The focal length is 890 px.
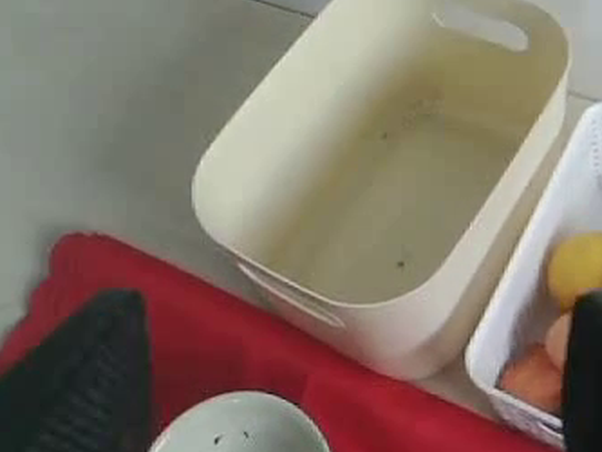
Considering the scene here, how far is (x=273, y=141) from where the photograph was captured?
2.020 ft

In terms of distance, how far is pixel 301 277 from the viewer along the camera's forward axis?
669 mm

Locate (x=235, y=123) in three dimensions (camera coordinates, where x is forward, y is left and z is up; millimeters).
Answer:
(579, 43, 66)

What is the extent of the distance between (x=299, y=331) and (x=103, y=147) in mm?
269

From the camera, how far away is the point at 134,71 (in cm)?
82.4

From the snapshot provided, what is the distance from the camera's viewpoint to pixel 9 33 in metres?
0.896

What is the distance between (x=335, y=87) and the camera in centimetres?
64.8

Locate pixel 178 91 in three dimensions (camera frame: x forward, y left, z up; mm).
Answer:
(797, 110, 120)

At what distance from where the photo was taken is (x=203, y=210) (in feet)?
1.823

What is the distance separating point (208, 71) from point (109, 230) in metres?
0.170

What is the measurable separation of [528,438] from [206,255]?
274 millimetres

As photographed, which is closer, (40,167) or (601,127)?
(601,127)

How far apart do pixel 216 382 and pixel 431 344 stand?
0.163 m

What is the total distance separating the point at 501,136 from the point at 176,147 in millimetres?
275

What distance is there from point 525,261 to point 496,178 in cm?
13.0

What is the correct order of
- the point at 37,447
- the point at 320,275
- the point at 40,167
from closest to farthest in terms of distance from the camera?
the point at 37,447 → the point at 320,275 → the point at 40,167

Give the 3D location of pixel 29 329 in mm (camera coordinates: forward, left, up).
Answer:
(702, 202, -76)

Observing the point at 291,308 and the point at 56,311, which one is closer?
the point at 291,308

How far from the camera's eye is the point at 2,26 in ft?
2.971

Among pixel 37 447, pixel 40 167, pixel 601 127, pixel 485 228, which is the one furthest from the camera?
pixel 40 167

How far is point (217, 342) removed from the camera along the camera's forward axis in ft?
2.135

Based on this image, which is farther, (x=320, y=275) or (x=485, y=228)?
(x=320, y=275)

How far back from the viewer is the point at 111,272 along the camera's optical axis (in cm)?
70.4
